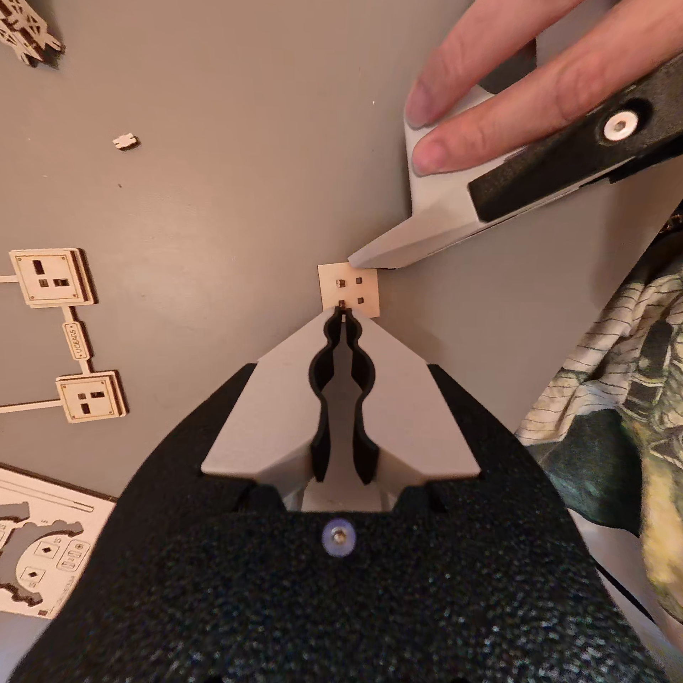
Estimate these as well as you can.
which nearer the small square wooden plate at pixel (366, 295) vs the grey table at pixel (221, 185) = The grey table.
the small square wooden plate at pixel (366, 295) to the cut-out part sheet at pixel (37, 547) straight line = 229 millimetres.
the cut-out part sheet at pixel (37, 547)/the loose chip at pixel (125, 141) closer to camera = The loose chip.
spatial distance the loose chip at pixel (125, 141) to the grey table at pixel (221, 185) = 39 millimetres.
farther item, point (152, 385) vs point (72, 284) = Point (152, 385).
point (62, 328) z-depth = 135 millimetres.
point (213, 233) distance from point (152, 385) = 86 millimetres.
